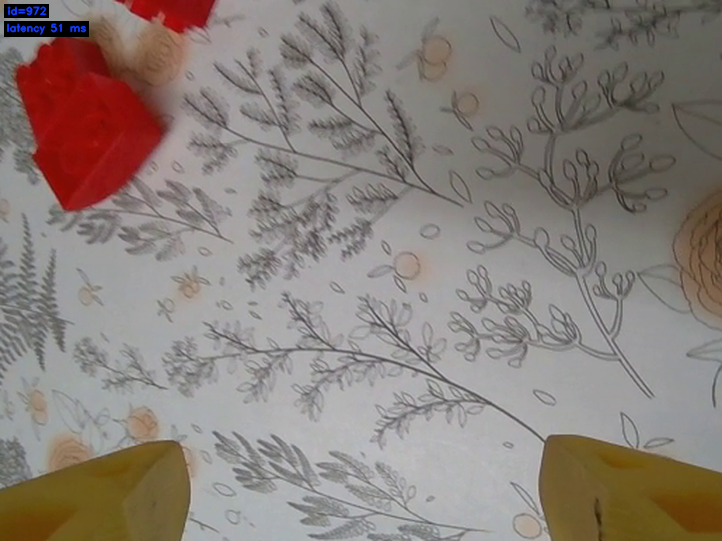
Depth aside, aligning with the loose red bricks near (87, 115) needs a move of 4.2 inches to the left and 1.2 inches up.
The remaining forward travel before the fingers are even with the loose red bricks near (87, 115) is 5.8 inches.
